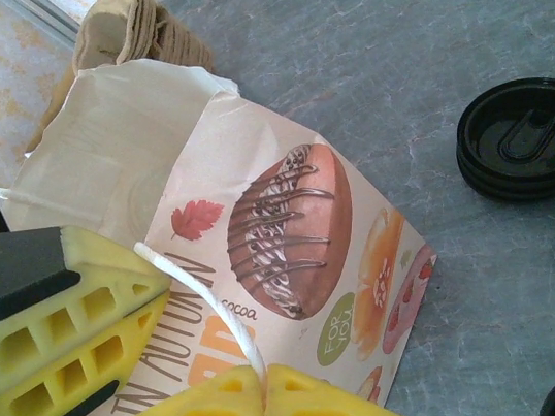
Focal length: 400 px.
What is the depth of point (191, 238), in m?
0.150
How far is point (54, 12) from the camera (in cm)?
74.2
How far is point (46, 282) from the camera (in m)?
0.109
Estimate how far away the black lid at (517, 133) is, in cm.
30.0
